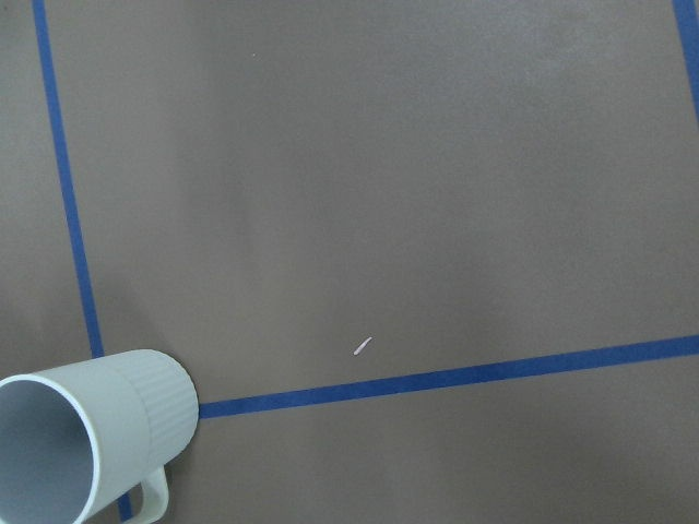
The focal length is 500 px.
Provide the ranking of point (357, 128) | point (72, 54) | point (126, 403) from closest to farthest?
1. point (126, 403)
2. point (357, 128)
3. point (72, 54)

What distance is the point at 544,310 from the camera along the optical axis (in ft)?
0.922

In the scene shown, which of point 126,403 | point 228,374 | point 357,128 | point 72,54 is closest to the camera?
point 126,403

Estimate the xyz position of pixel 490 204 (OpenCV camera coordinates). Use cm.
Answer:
(8.0, -3.2, 28.8)

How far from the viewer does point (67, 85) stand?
1.171 ft

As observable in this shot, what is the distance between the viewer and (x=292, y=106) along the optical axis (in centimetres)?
31.6

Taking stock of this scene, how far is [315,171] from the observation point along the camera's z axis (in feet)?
1.026

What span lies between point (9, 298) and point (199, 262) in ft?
0.520

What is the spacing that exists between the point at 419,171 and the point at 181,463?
0.246m

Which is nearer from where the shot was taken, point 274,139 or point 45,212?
point 274,139

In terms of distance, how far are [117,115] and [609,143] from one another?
31.2 centimetres

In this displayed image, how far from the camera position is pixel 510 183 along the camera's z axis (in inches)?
11.22

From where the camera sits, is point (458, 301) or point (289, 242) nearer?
point (458, 301)

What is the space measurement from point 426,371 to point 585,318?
93mm

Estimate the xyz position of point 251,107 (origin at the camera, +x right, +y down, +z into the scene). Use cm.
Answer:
(-6.3, -9.8, 32.3)

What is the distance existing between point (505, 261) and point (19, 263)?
0.340 metres

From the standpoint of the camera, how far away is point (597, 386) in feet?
0.902

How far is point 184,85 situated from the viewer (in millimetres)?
334

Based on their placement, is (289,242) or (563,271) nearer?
(563,271)

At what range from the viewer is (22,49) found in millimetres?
366

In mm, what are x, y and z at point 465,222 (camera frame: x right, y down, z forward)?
(66, -22, 291)

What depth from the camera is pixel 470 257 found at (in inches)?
11.44

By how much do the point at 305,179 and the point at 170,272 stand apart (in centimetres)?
11.1
